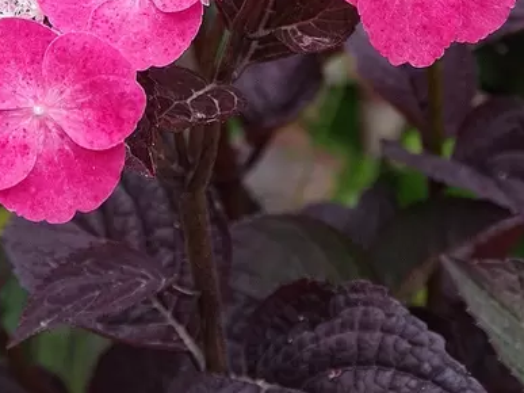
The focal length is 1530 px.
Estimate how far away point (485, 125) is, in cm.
42.7
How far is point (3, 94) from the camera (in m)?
0.281
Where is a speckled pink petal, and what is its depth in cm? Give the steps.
Location: (64, 180)
Edges: (3, 206), (123, 155)
Apparent span = √((123 − 3)² + (206 − 155)²) = 130 px
Actual span ≈ 2.4 cm
Distance from the camera = focal length × actual span ÷ apparent span = 1530 × 2.4 ÷ 130 = 28.2 cm
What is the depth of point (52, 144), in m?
0.284
